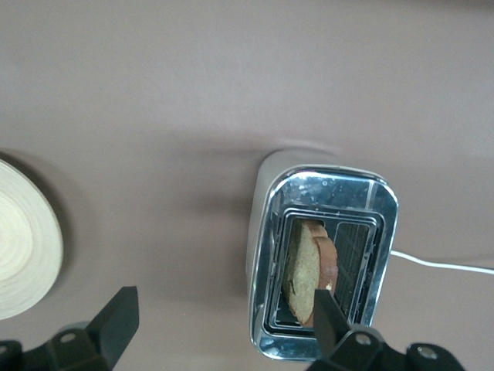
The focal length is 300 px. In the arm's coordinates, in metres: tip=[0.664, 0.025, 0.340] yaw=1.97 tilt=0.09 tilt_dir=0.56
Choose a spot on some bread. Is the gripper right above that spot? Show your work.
Bread: at (308, 266)
Going straight down, the gripper lands at: (237, 179)
Gap right in the image ≈ 0.076 m
Gap up in the image ≈ -0.055 m
Image right, in the arm's axes = (cos(yaw), sin(yaw)) = (cos(1.97), sin(1.97)) = (-0.389, 0.921)
Image up, in the arm's axes = (-sin(yaw), cos(yaw)) = (-0.921, -0.389)
Move = gap right × image right + gap up × image up = 0.076 × (-0.389, 0.921) + (-0.055) × (-0.921, -0.389) = (0.021, 0.091) m
New position = tip + move = (0.664, 0.025) + (0.021, 0.091) = (0.685, 0.116) m
Length of the move = √(0.021² + 0.091²) = 0.093 m
Lined up (within 0.02 m)? 0.093 ≥ 0.02, so no
